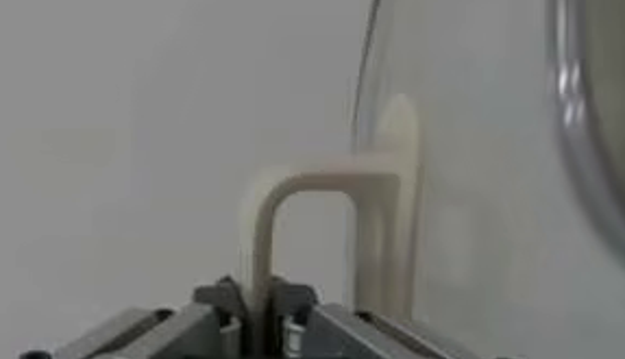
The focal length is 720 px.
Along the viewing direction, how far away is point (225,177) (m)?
~0.531 metres
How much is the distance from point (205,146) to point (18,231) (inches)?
~6.4 inches
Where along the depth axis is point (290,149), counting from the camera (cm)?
~52.7 centimetres
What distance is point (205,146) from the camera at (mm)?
~527 millimetres
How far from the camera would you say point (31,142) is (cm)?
~52.3 centimetres
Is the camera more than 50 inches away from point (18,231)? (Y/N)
N
